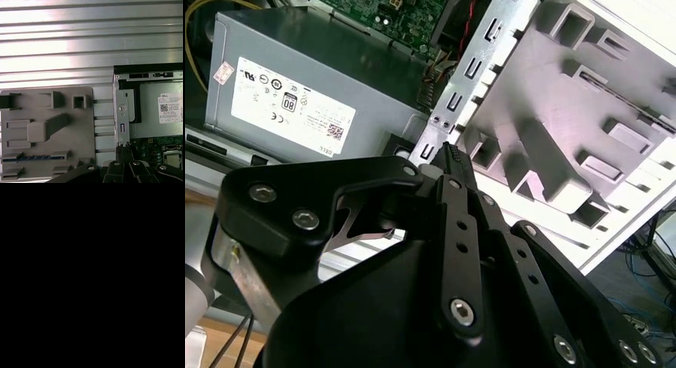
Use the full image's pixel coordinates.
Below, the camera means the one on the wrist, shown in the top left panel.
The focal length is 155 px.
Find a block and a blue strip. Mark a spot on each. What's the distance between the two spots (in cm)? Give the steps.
Block: pixel (79, 133), depth: about 36.5 cm
Blue strip: pixel (34, 157), depth: about 35.1 cm
Difference across the image: about 11.3 cm
Depth difference = 36.5 - 35.1 = 1.4 cm
Distance = sqrt(difference across the image^2 + depth difference^2) = sqrt(11.3^2 + 1.4^2) = 11.4 cm
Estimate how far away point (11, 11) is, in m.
0.378
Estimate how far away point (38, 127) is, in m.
0.227
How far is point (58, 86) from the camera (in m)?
0.374
